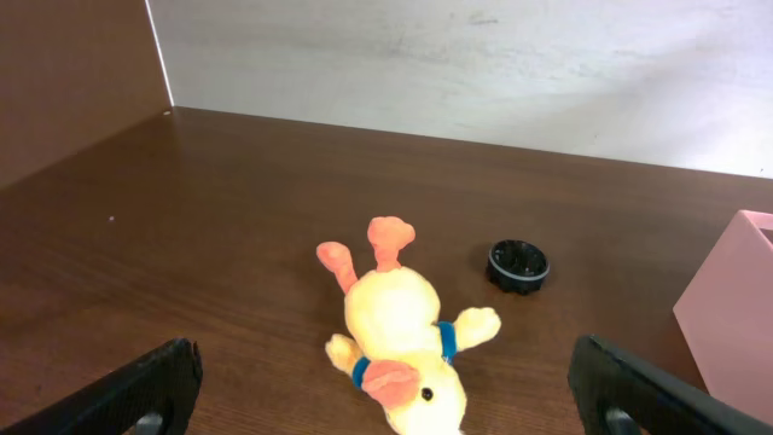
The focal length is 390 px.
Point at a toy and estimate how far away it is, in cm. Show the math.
Position in the image: (395, 358)
Opposite edges: (321, 244), (463, 390)
Size in the image = √((463 − 321)² + (390 − 244)²) = 204 px
Physical size ≈ 13.6 cm
Distance from the camera = focal length × physical size / size in the image = 390 × 13.6 / 204 = 26.0 cm
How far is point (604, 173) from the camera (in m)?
0.535
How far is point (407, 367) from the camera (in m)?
0.222
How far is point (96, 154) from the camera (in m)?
0.542
